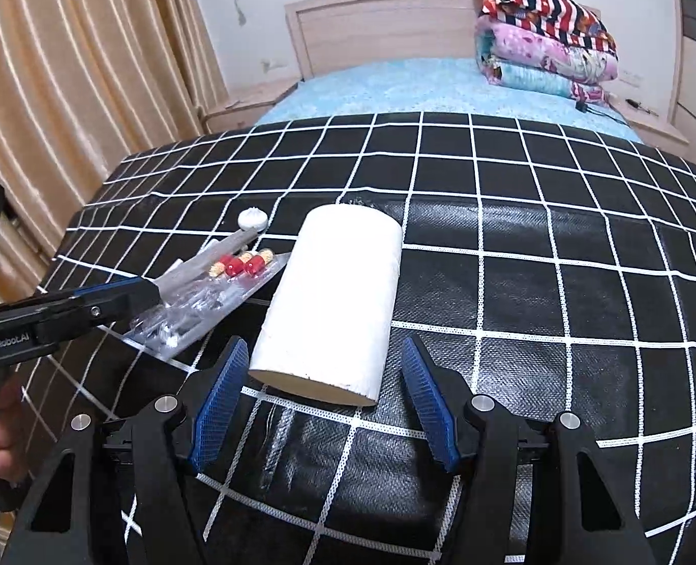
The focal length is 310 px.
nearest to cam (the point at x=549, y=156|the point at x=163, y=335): the point at x=163, y=335
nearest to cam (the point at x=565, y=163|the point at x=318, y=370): the point at x=318, y=370
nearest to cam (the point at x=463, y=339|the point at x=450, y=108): the point at x=463, y=339
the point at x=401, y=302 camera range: 0.159 m
